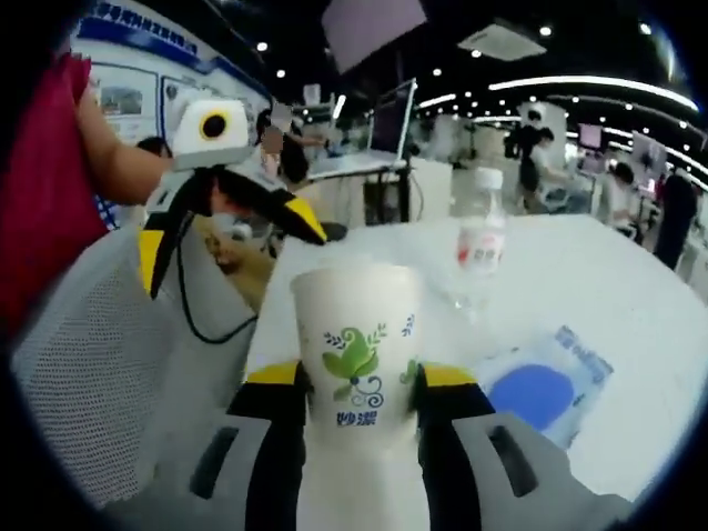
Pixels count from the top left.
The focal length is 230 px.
Question: Depth reading at the cup at 355,356?
Answer: Roughly 9 cm from the viewpoint.

Question: At what distance from the camera does the pack at 540,382 appear?
Answer: Roughly 15 cm.

Question: Estimate the real-world distance between the bottle at 477,249 and the point at 349,329.
Answer: Roughly 20 cm.

